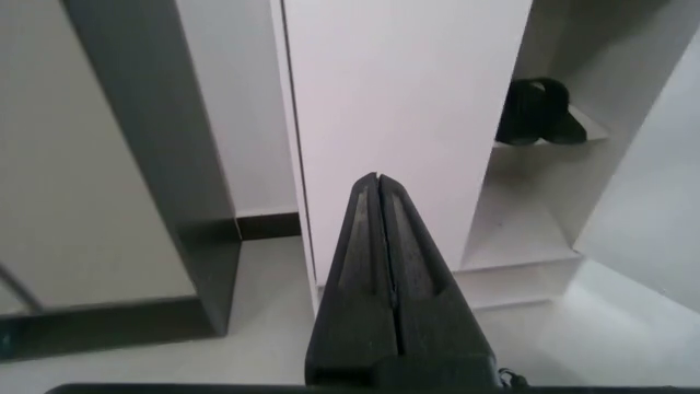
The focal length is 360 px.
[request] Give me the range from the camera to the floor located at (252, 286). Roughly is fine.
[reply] Maybe 74 cm.
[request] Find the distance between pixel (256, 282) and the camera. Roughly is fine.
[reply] It's 74 cm away.
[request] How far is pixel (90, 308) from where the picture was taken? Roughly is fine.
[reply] It's 55 cm away.
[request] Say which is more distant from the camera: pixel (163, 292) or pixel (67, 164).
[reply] Pixel (163, 292) is more distant.
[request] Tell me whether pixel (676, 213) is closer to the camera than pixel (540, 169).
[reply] yes
